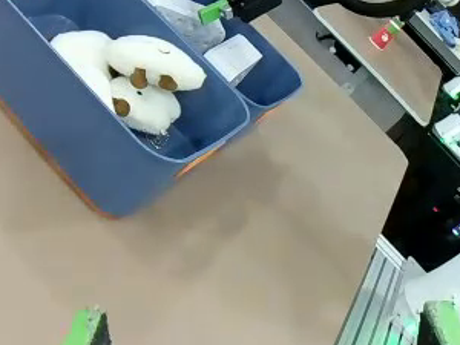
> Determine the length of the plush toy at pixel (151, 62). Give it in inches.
3.9 inches
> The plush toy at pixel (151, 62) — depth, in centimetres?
53.4 centimetres
